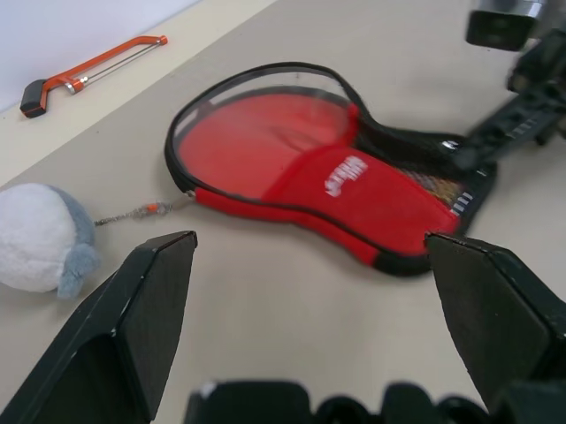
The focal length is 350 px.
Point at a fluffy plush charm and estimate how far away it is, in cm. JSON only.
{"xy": [48, 253], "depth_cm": 21.9}
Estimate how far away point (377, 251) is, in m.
0.21
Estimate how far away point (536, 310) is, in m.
0.06
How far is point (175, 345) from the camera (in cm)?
8.3
